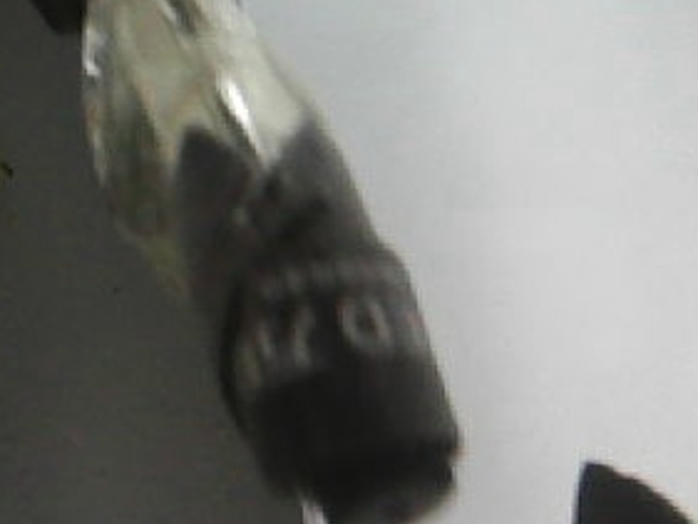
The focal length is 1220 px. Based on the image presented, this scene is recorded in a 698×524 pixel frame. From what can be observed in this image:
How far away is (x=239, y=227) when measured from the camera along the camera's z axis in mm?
121

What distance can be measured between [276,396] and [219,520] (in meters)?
0.981

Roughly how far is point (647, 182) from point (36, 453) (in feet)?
2.574

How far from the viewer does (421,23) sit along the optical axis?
1.265 ft

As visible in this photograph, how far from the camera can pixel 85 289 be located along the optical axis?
1.084 meters

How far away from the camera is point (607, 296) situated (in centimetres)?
35.7

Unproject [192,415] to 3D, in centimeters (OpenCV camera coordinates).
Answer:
(-13.9, 13.7, 107.7)

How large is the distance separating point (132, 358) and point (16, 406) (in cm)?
11.1

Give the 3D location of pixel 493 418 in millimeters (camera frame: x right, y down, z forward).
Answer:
(42, 46, 363)

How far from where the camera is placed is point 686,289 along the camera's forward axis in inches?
13.98

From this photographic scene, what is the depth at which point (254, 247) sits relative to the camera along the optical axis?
119 mm

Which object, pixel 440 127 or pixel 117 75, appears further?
pixel 440 127

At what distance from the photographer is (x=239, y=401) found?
114 mm

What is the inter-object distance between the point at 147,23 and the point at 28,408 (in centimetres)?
95.0

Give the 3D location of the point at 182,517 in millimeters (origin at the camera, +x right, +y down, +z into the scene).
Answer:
(-144, 223, 1052)

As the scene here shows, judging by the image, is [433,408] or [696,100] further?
[696,100]

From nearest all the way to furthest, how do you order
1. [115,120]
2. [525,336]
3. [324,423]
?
[324,423] < [115,120] < [525,336]

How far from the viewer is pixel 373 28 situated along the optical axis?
0.391 metres

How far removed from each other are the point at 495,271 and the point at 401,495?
256 millimetres

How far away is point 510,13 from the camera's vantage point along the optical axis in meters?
0.377

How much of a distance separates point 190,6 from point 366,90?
0.250 m

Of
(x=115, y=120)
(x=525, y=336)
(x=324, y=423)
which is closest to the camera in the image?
(x=324, y=423)

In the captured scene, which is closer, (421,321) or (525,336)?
(421,321)
